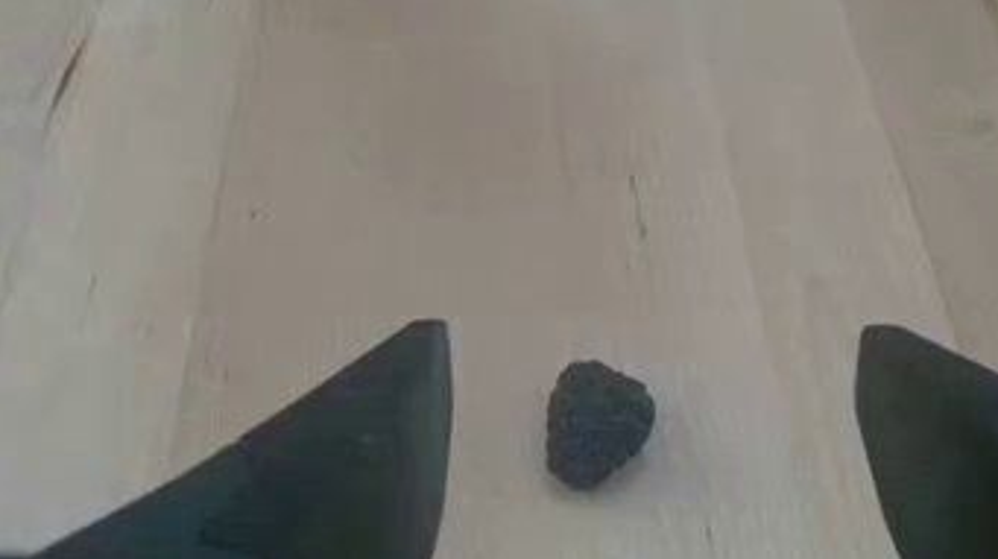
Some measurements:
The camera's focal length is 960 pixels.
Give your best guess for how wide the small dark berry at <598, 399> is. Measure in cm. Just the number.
2.2
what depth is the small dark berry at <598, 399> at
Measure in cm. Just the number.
21.0
